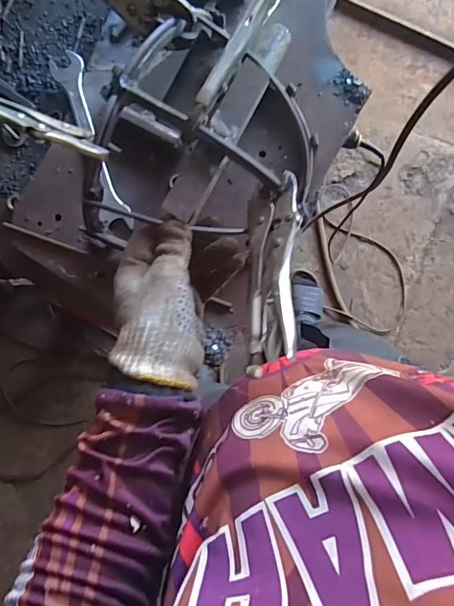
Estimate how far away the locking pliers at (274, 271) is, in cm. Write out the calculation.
Edge pixels: (286, 170), (286, 358)
True size across the view ≈ 15.6 cm
Apparent size = 358 - 170 = 188 px
Focal length ≈ 430 px
Distance from the camera = focal length · true size / apparent size = 430 · 15.6 / 188 = 35.7 cm
